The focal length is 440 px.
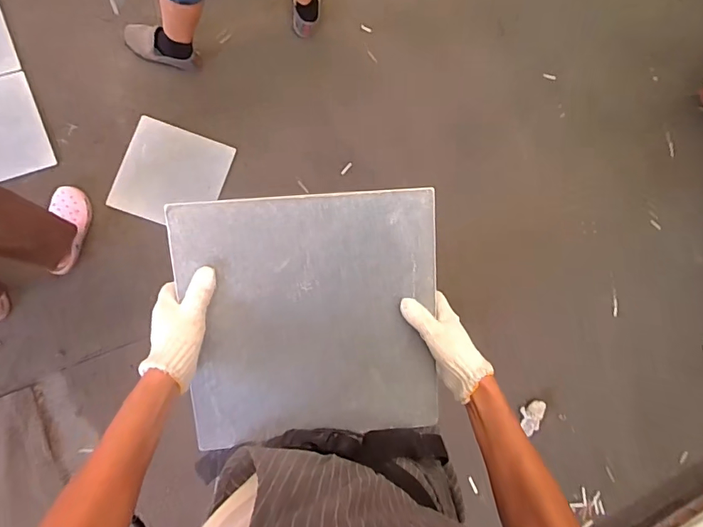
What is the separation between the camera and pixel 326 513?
11.23 inches

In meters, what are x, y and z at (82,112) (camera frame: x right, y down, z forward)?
(-0.843, -0.473, 1.380)

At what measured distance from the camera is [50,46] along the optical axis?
1374 mm

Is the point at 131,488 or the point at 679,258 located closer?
the point at 131,488

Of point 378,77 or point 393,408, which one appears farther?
point 378,77

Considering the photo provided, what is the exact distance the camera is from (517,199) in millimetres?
1632

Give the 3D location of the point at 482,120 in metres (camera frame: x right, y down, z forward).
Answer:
(0.478, -0.519, 1.598)

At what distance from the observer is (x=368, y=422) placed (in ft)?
1.802

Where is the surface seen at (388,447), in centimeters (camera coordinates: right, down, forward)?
(4.2, 20.7, 49.4)

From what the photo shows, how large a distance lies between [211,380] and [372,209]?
28.0 centimetres

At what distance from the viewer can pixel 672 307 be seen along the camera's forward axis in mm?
1457

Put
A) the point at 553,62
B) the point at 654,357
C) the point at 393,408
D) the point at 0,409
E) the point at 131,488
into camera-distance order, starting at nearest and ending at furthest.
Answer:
the point at 131,488 < the point at 393,408 < the point at 0,409 < the point at 654,357 < the point at 553,62

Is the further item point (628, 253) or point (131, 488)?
point (628, 253)

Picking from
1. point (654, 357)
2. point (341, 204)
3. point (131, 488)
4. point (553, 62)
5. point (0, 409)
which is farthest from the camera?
point (553, 62)

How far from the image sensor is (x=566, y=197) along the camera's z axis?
154.5cm

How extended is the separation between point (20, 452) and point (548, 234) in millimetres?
1823

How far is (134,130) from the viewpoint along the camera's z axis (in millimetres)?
1390

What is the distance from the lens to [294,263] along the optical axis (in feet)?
1.670

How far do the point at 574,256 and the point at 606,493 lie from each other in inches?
30.62

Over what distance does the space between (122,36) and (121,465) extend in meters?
1.431

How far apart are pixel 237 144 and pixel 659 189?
1.425m

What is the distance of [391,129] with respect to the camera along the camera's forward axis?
1505 millimetres

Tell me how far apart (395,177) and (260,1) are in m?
0.705
